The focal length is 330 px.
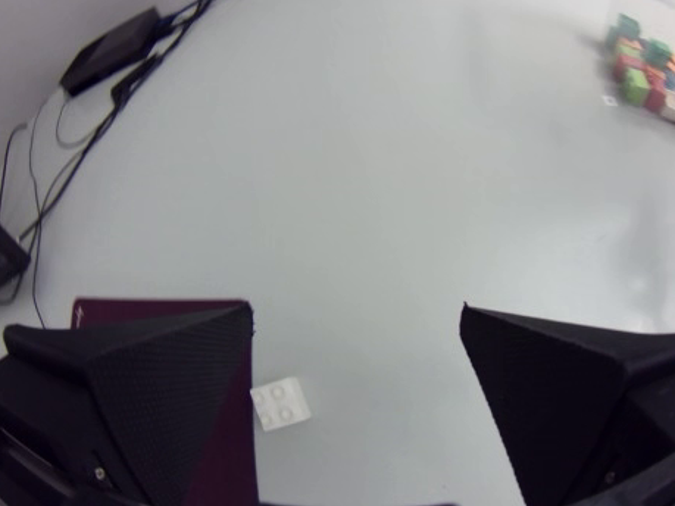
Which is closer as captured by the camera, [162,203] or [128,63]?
[162,203]

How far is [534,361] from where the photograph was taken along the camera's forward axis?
0.064 metres

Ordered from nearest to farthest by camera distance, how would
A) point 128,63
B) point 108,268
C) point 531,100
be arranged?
1. point 531,100
2. point 108,268
3. point 128,63

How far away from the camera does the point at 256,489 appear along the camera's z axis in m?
0.207

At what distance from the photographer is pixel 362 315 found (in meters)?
0.237

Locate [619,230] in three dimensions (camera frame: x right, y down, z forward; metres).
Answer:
(0.240, -0.014, 0.209)

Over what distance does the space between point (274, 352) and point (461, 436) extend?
0.149 m

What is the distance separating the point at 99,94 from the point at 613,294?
787 millimetres

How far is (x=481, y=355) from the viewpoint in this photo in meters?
0.092

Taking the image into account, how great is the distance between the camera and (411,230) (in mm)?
250

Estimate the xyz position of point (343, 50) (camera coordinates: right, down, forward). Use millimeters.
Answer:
(4, -234, 337)

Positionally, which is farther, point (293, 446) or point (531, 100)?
point (531, 100)

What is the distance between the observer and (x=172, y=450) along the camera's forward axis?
6.1 centimetres

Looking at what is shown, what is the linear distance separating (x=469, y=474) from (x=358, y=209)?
221 millimetres

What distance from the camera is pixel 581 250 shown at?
0.213 meters

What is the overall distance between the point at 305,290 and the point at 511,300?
0.154 m

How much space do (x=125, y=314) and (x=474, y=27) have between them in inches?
20.01

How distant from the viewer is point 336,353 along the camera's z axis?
232 mm

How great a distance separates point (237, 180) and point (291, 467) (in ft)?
0.827

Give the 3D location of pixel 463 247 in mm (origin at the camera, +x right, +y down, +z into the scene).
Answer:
(94, -3, 237)

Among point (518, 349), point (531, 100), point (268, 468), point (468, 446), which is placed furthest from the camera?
point (531, 100)

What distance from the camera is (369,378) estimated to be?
0.221m

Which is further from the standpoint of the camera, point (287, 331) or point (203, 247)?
point (203, 247)
